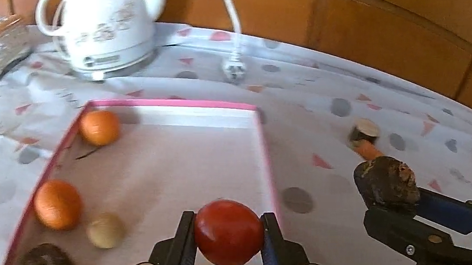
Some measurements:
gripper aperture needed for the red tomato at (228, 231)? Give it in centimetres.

Probably around 2.7 centimetres.

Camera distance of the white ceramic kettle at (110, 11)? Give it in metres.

0.305 metres from the camera.

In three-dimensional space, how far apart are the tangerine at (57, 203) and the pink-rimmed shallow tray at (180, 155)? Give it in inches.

About 5.0 inches, straight-line.

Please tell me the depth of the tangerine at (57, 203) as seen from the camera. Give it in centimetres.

About 16.1 centimetres.

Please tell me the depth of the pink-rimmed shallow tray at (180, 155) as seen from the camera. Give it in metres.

Maybe 0.255 metres.

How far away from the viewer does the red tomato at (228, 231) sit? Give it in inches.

Approximately 4.0 inches.

